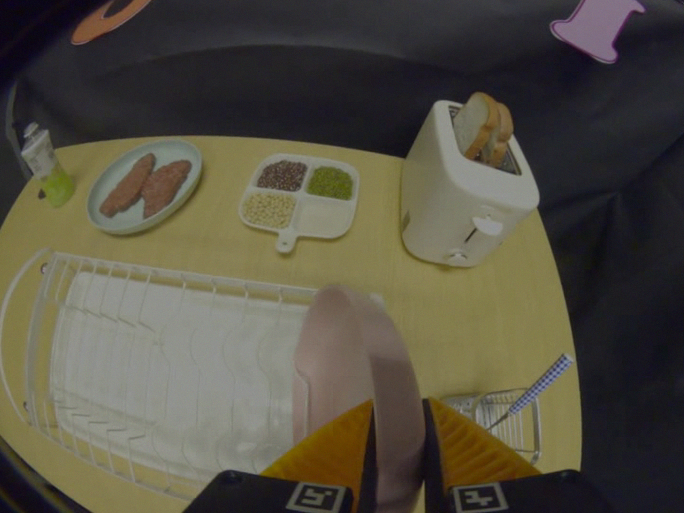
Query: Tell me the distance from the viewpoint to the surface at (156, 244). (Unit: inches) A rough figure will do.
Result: Roughly 15 in
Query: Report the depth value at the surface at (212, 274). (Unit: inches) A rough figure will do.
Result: Roughly 15 in
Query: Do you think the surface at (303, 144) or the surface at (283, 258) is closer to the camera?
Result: The surface at (283, 258)
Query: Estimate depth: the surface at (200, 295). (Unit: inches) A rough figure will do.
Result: Roughly 14 in
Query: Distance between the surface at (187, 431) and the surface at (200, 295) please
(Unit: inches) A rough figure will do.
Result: Roughly 7 in
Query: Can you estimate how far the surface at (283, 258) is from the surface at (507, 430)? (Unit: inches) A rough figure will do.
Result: Roughly 16 in
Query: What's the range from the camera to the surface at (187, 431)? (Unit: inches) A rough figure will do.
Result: Roughly 9 in
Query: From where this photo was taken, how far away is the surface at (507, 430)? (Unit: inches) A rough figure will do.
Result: Roughly 12 in
